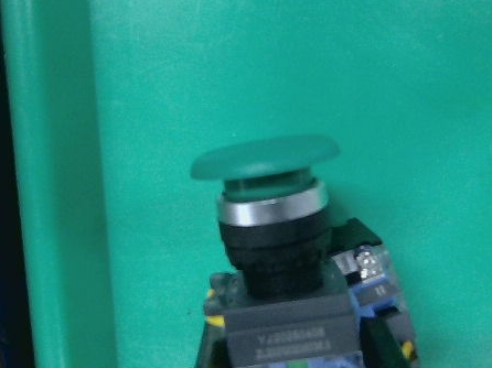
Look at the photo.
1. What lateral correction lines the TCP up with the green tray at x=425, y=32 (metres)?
Measured left/right from the fingertips, the green tray at x=425, y=32 sits 0.049 metres to the right.
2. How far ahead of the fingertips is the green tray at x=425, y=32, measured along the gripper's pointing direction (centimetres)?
The fingertips would draw even with the green tray at x=425, y=32 after a forward move of 3.9 centimetres.
